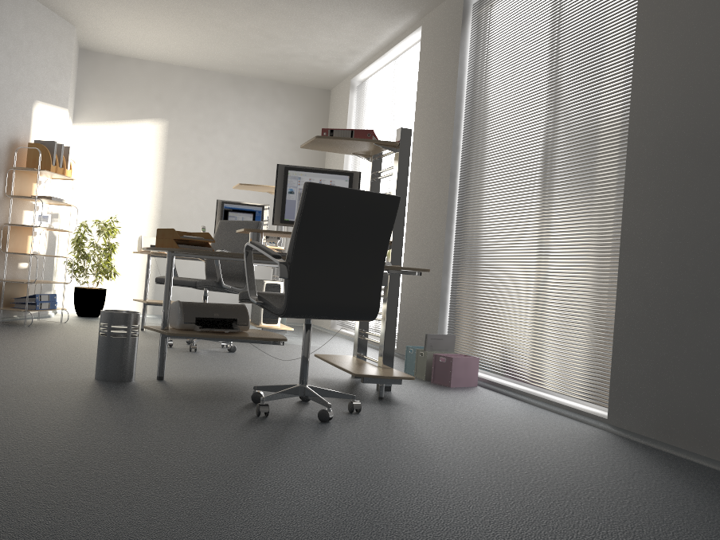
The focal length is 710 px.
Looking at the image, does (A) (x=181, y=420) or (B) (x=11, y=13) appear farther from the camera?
(B) (x=11, y=13)

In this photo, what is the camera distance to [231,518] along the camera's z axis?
1849 mm

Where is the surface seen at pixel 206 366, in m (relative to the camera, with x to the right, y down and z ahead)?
(-0.99, 0.63, 4.56)

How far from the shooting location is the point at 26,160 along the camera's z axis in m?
6.32

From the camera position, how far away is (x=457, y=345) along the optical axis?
5284mm

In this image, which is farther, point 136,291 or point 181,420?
point 136,291

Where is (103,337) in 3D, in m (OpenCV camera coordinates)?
(-1.36, 0.36, 3.71)

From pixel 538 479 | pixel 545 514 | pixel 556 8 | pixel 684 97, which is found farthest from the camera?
pixel 556 8

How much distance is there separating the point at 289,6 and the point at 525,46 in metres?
2.42

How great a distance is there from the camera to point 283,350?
5.91 metres

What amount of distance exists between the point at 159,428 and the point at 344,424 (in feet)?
2.68

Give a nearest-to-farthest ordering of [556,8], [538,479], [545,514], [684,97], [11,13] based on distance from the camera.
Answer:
[545,514] → [538,479] → [684,97] → [556,8] → [11,13]

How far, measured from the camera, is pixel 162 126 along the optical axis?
27.0 ft

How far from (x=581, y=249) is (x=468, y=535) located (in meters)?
2.44

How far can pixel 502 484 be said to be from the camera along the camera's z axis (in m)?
2.40

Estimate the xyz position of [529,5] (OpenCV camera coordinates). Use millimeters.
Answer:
(1177, -1839, 4929)

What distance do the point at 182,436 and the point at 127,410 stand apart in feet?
1.62

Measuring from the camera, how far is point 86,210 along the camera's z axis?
797 cm

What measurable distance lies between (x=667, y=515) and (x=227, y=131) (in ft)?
23.6

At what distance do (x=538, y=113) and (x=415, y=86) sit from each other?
2.17m

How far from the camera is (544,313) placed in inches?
168

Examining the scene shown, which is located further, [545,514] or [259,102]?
[259,102]

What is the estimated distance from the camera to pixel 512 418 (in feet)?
12.0
